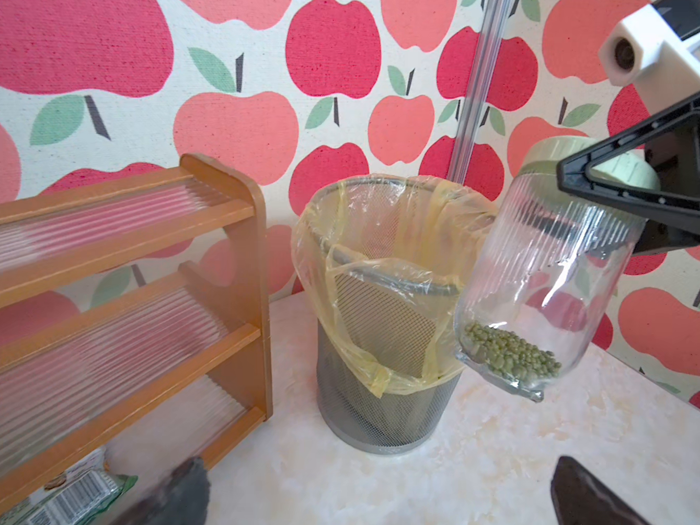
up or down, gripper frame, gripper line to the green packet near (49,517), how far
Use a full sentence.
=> In the tool frame, the up-or-down offset from the tool line to the green packet near (49,517) is 236mm down.
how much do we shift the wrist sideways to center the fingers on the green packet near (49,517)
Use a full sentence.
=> The arm's lateral step to align the jaws with the green packet near (49,517) is 298mm left.
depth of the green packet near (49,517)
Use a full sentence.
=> The green packet near (49,517) sits 314mm from the camera.
